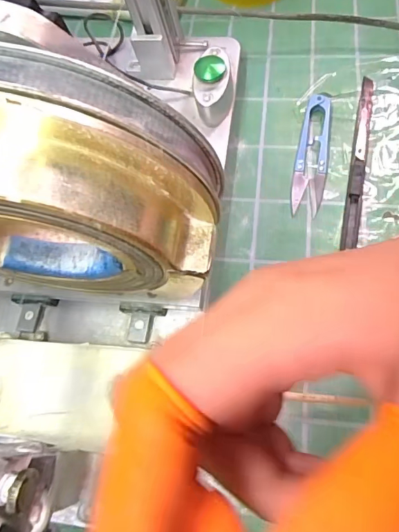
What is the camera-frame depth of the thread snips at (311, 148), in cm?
32.9
